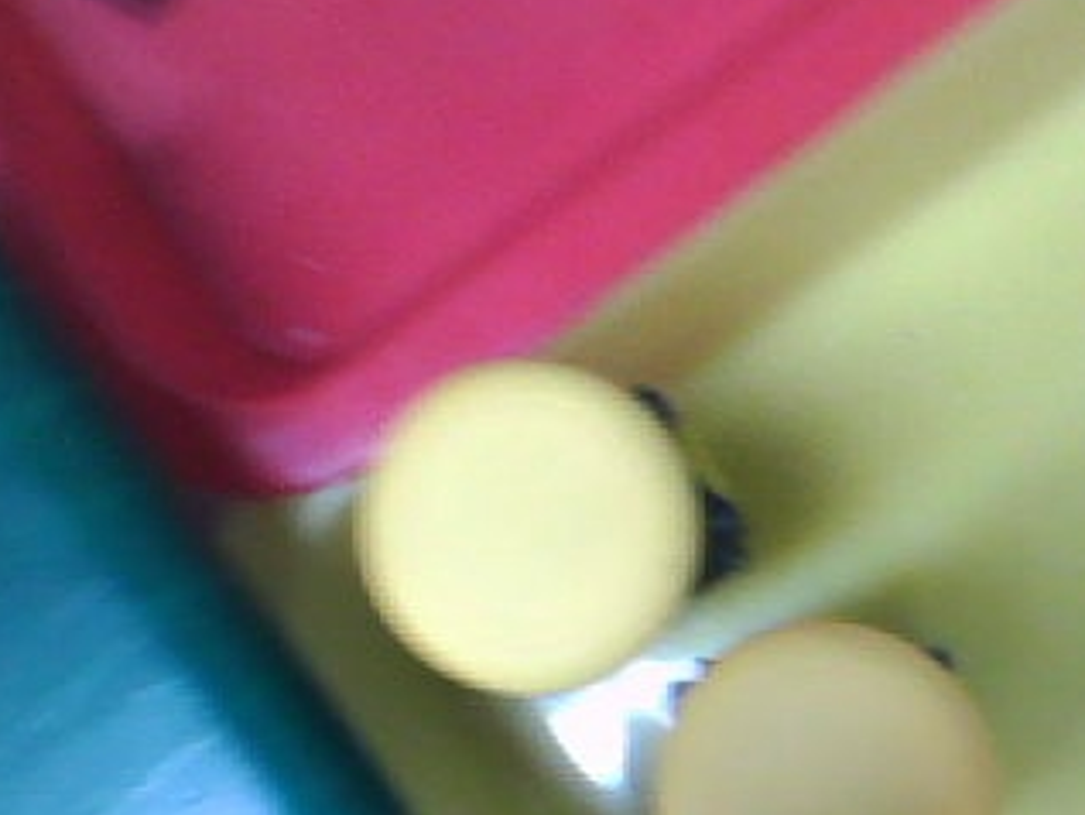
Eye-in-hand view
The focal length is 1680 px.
I need the image direction: is the red tray near [474, 66] up or down from the yellow button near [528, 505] in this shot?
[A] up
[B] down
-> A
Is the yellow button narrow enough for fingers limited to a 1 inch opening?
[A] Yes
[B] No
-> B
